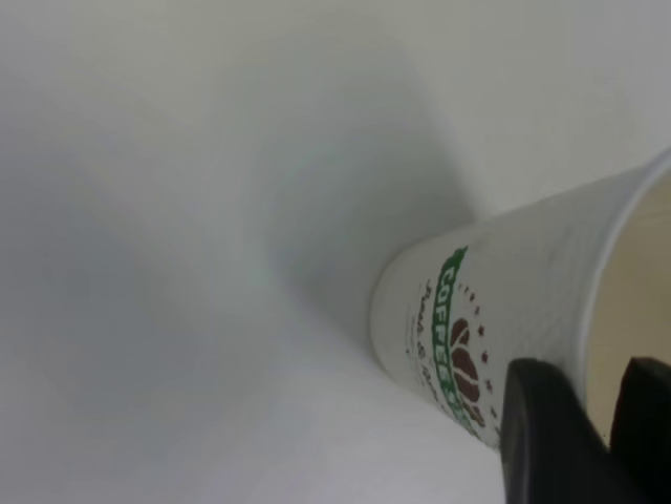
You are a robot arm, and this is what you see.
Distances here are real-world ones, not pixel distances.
Distance from the point at (331, 438) to the point at (336, 414)? No need to be exact. -> 1 centimetre
Distance from the point at (445, 339) to the point at (310, 305)? No need to be exact. -> 8 centimetres
Say how far the point at (88, 298) is from the point at (220, 291). No need to be exact. -> 4 centimetres
